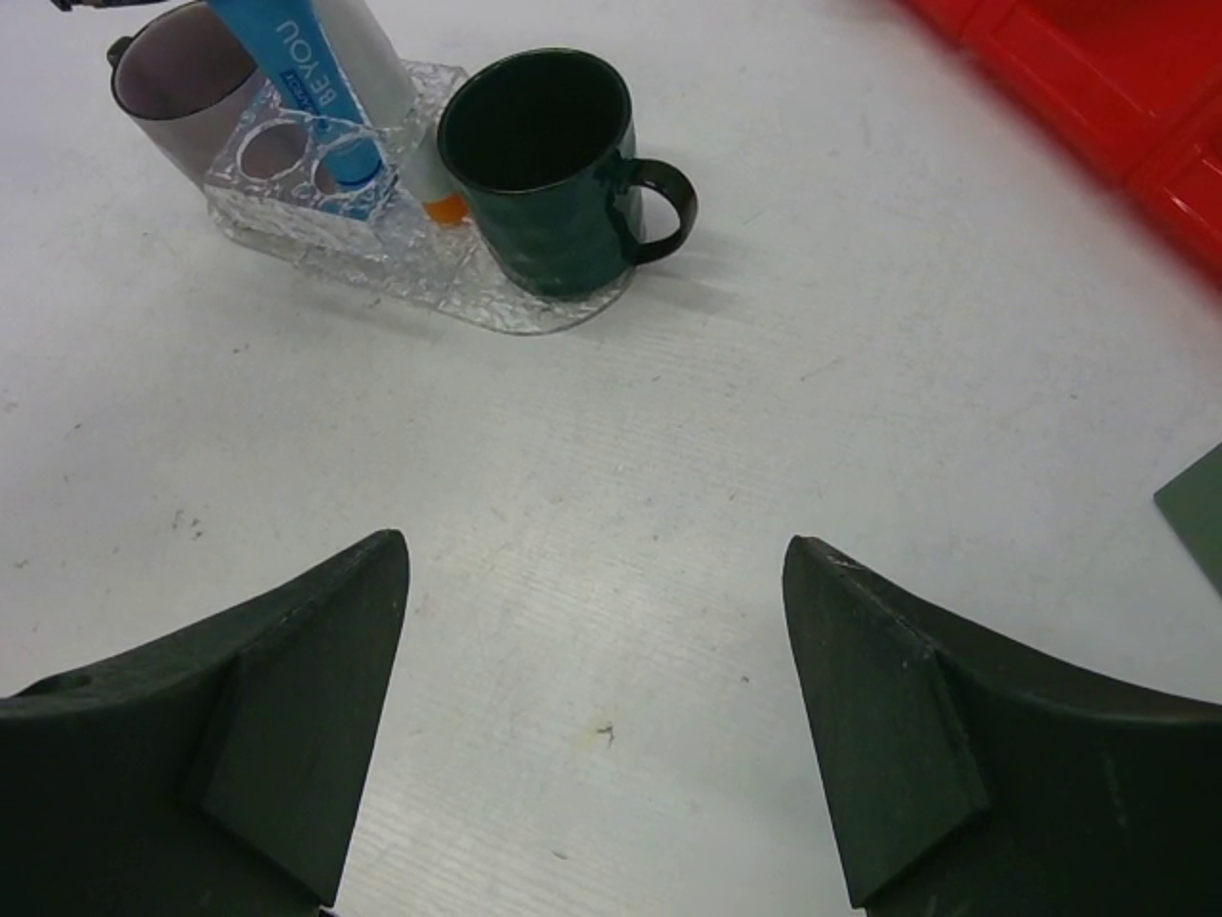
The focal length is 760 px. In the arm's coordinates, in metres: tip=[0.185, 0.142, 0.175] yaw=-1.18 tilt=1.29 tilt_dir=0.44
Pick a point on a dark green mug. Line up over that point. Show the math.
Dark green mug: at (537, 142)
Going straight down, the gripper lands at: (673, 674)
Gap right in the picture: about -0.057 m
Gap up in the picture: about 0.260 m
Picture right, in the arm's axes = (cos(yaw), sin(yaw)) = (cos(-1.18), sin(-1.18)) = (0.381, -0.925)
Picture up, in the arm's axes = (-sin(yaw), cos(yaw)) = (0.925, 0.381)
Move = gap right * picture right + gap up * picture up = -0.057 * (0.381, -0.925) + 0.260 * (0.925, 0.381) = (0.219, 0.152) m
New position = tip + move = (0.185, 0.142) + (0.219, 0.152) = (0.404, 0.294) m
Length of the move = sqrt(0.219^2 + 0.152^2) = 0.267 m
Lined up before moving (within 0.02 m)? 0.267 >= 0.02, so no
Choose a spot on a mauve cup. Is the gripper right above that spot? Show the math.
Mauve cup: at (184, 77)
Going straight down, the gripper lands at: (673, 674)
Gap right in the picture: about -0.264 m
Gap up in the picture: about 0.327 m
Picture right, in the arm's axes = (cos(yaw), sin(yaw)) = (cos(-1.18), sin(-1.18)) = (0.381, -0.925)
Picture up, in the arm's axes = (-sin(yaw), cos(yaw)) = (0.925, 0.381)
Move = gap right * picture right + gap up * picture up = -0.264 * (0.381, -0.925) + 0.327 * (0.925, 0.381) = (0.202, 0.369) m
New position = tip + move = (0.185, 0.142) + (0.202, 0.369) = (0.387, 0.511) m
Length of the move = sqrt(0.202^2 + 0.369^2) = 0.421 m
Lined up (within 0.02 m)? 0.421 >= 0.02, so no
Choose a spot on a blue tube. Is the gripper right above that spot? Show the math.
Blue tube: at (281, 37)
Going straight down, the gripper lands at: (673, 674)
Gap right in the picture: about -0.158 m
Gap up in the picture: about 0.266 m
Picture right, in the arm's axes = (cos(yaw), sin(yaw)) = (cos(-1.18), sin(-1.18)) = (0.381, -0.925)
Picture up, in the arm's axes = (-sin(yaw), cos(yaw)) = (0.925, 0.381)
Move = gap right * picture right + gap up * picture up = -0.158 * (0.381, -0.925) + 0.266 * (0.925, 0.381) = (0.186, 0.247) m
New position = tip + move = (0.185, 0.142) + (0.186, 0.247) = (0.371, 0.389) m
Length of the move = sqrt(0.186^2 + 0.247^2) = 0.309 m
Lined up (within 0.02 m)? 0.309 >= 0.02, so no
